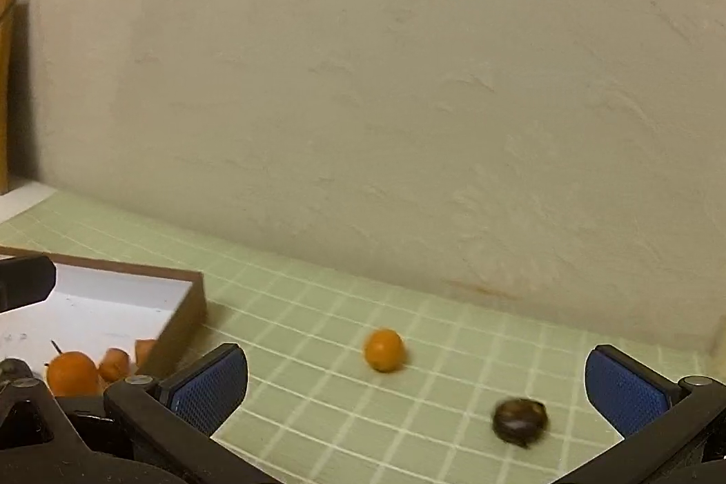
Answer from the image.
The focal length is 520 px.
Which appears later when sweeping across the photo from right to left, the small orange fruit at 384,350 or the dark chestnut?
the small orange fruit

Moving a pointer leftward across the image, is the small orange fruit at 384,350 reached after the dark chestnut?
yes

